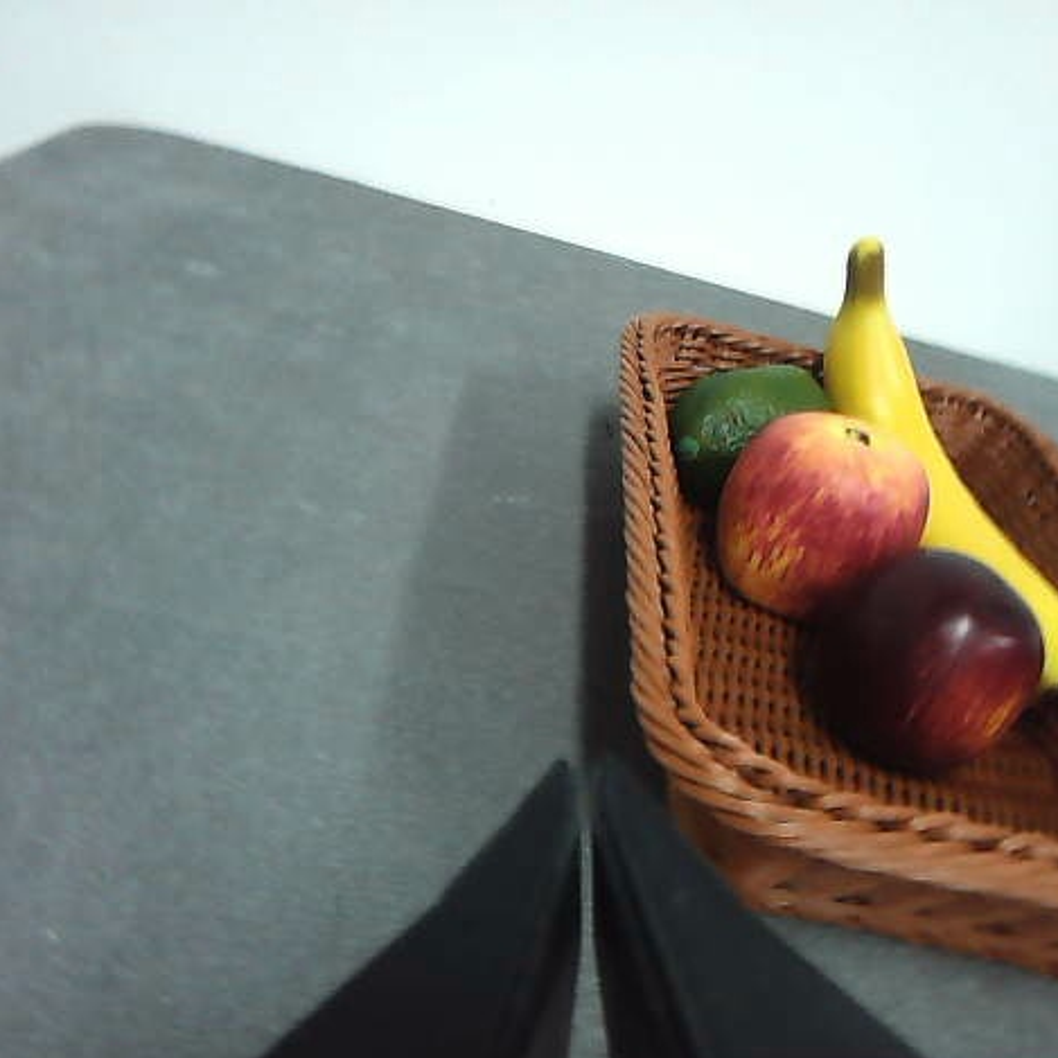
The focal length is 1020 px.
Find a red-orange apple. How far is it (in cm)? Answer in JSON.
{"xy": [824, 497], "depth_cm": 33.2}
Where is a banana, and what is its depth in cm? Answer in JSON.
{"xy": [869, 382], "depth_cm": 41.6}
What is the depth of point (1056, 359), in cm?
76.8
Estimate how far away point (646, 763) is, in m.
0.302
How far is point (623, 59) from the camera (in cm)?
65.1
